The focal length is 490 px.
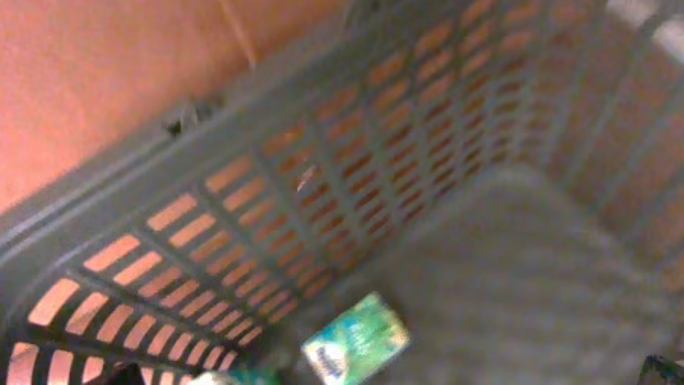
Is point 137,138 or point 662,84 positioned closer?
point 137,138

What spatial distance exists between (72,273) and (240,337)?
186 mm

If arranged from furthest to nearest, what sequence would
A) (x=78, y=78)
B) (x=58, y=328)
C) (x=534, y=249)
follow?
1. (x=534, y=249)
2. (x=78, y=78)
3. (x=58, y=328)

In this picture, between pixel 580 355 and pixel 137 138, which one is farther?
pixel 580 355

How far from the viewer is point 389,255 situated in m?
0.462

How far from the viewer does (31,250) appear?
0.820 ft

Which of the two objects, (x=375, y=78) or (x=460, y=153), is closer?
(x=375, y=78)

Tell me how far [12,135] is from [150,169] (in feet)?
0.449

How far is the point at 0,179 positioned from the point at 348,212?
0.235 m

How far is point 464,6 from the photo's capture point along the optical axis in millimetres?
307

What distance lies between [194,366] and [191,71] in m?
0.227

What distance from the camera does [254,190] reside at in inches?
12.32

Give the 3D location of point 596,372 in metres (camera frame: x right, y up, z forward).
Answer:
(0.211, -0.149, 0.379)

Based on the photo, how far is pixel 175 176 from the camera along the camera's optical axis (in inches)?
10.60

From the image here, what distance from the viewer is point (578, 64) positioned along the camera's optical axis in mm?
350

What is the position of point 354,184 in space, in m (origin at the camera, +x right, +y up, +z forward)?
(0.010, 0.006, 0.369)

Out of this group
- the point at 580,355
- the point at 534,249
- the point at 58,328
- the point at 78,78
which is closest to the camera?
the point at 58,328

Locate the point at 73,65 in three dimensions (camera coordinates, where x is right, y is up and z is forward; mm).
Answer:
(-163, 77, 323)

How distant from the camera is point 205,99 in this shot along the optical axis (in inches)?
10.52

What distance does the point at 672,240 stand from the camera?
0.357 m

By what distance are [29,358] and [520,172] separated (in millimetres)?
407

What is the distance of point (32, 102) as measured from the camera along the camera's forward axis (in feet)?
1.069

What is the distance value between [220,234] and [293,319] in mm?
160
